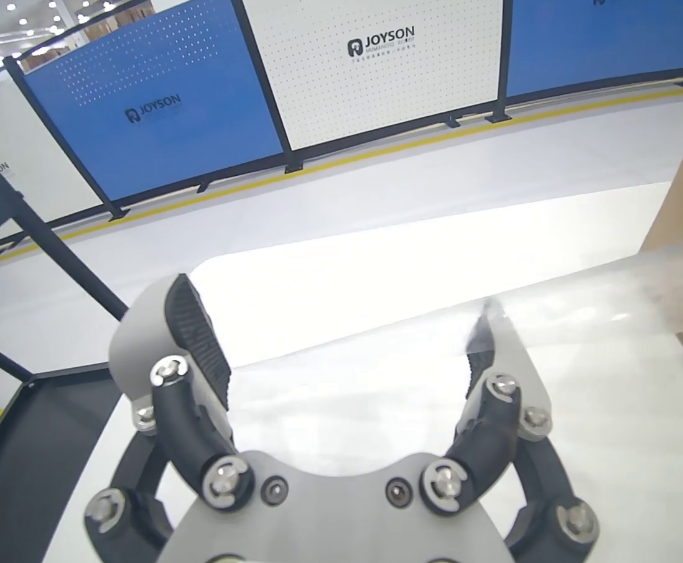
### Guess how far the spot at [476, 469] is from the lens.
0.07 m

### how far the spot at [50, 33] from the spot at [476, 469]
2.87 m

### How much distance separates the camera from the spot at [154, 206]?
2.18 m

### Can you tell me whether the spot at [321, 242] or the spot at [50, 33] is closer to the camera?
The spot at [321, 242]

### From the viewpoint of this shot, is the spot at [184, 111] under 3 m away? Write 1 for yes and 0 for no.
1

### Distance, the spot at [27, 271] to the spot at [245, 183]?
1.58 m

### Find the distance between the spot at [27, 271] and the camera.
1.84 m

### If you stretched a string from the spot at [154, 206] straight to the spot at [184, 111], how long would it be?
0.75 m

